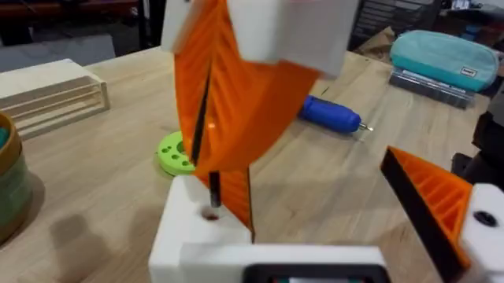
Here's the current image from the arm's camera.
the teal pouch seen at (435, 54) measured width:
12.3 centimetres
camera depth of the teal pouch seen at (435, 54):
72.4 centimetres
